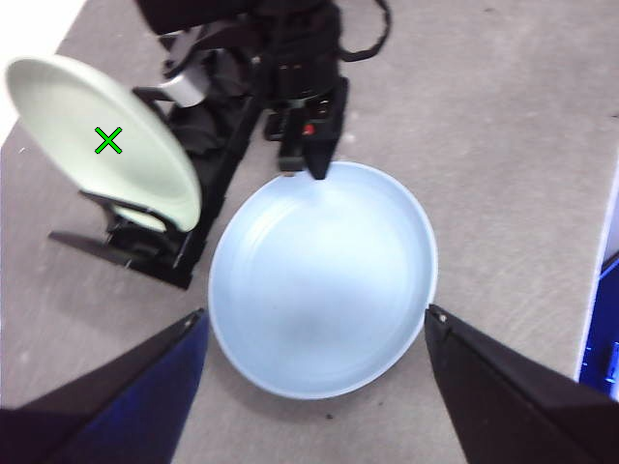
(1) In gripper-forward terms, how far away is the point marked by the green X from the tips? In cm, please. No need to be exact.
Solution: Something like 31 cm.
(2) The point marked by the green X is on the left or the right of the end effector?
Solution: Left.
